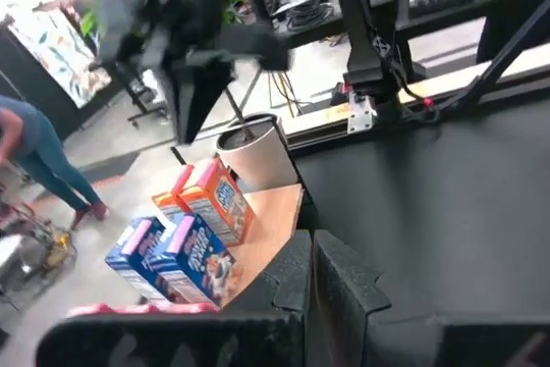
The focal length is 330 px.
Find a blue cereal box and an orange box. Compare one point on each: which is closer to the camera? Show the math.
Blue cereal box: at (191, 260), depth ≈ 38.3 cm
Orange box: at (212, 195), depth ≈ 46.3 cm
Compare the depths: 38.3 < 46.3
Closer to the camera: blue cereal box
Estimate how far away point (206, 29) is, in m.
0.278
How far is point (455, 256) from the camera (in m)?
0.408
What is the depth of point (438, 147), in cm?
56.8
